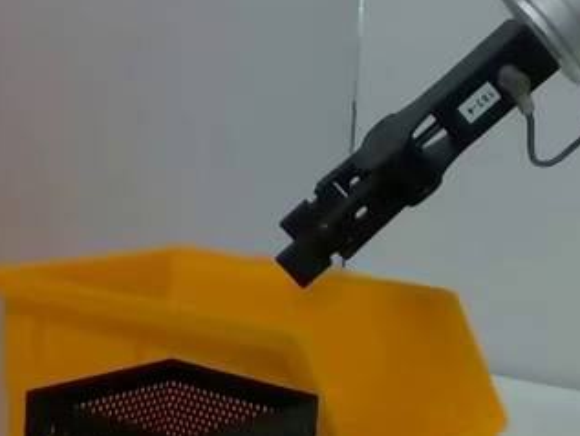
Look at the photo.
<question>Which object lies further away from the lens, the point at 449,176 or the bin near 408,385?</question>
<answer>The point at 449,176</answer>
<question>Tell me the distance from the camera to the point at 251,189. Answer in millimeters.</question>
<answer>About 810 mm</answer>
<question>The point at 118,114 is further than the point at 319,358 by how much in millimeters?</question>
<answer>About 101 mm</answer>
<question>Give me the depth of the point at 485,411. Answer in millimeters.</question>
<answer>About 532 mm</answer>
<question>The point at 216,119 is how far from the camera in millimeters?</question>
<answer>About 765 mm</answer>
